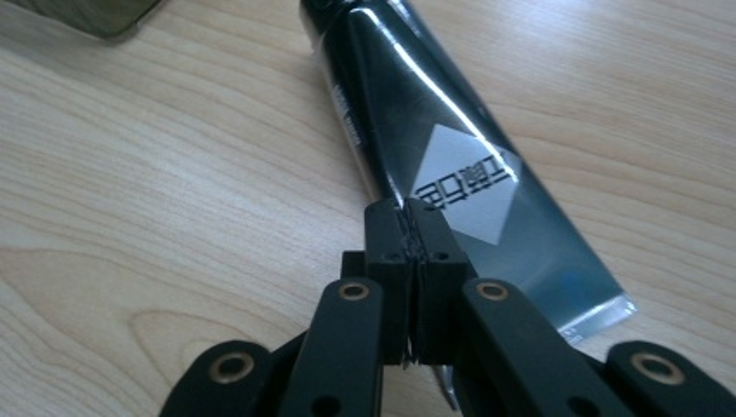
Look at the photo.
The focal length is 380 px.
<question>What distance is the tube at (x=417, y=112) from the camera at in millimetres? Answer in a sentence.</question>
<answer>The depth is 115 mm.</answer>
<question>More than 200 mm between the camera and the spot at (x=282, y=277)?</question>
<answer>No.</answer>
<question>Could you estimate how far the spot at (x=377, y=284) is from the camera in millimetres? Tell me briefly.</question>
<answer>Depth: 73 mm.</answer>
